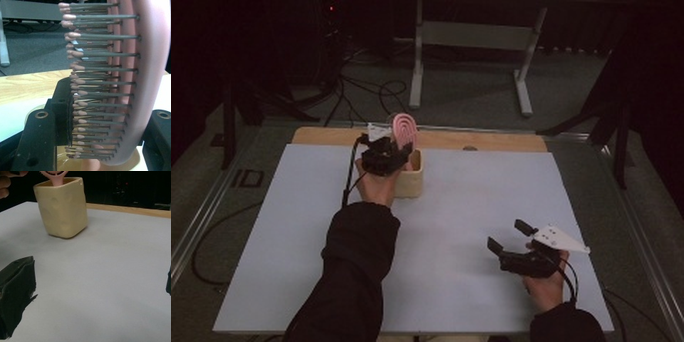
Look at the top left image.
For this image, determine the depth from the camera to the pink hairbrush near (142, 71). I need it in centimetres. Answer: It's roughly 6.1 centimetres from the lens.
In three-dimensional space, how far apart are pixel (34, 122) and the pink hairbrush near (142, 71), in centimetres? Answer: Looks like 5.0 centimetres.
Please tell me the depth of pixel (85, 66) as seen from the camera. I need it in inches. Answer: I'd estimate 2.9 inches.
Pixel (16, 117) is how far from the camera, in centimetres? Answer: Looks like 24.3 centimetres.
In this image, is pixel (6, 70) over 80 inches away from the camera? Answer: nope
